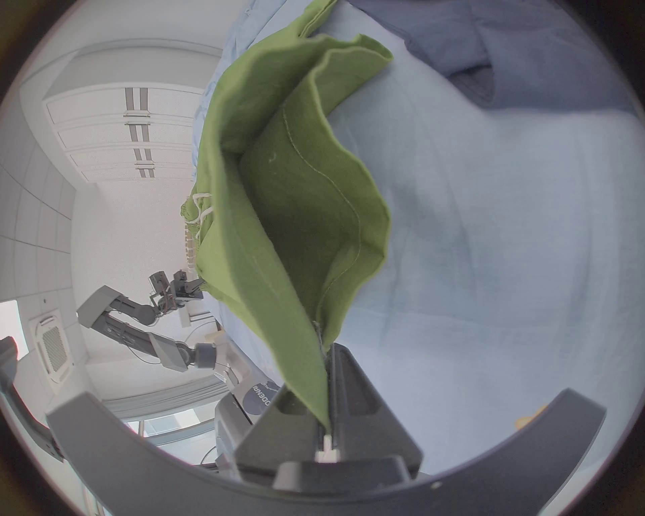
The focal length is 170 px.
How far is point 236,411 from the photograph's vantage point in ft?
0.76

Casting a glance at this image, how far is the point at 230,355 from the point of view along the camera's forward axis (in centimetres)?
41.4

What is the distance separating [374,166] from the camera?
98mm

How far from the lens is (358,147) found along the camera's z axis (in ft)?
0.34

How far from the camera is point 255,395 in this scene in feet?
0.86

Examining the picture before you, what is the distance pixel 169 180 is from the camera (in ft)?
5.34

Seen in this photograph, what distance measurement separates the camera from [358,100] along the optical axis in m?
0.09

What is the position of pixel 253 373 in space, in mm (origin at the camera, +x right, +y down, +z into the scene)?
(-148, 251, 325)

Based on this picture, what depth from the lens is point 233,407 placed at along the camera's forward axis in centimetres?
23.7

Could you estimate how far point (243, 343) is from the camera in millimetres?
380
